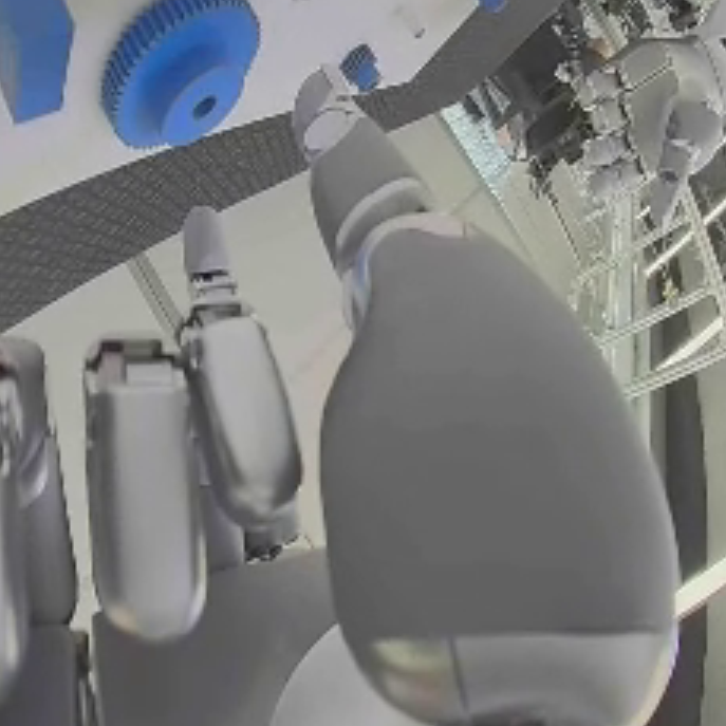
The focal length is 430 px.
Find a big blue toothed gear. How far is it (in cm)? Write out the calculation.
Location: (185, 58)
Edges: (117, 131), (247, 1)
Size in the image = sqrt((247 - 117)^2 + (131 - 1)^2) = 184 px
Actual size ≈ 5.6 cm
Distance = focal length * actual size / size in the image = 430 * 5.6 / 184 = 13.1 cm
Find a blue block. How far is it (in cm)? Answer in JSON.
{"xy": [33, 26], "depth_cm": 6.5}
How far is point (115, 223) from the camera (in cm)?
23.1
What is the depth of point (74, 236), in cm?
20.5
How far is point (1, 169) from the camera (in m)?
0.12
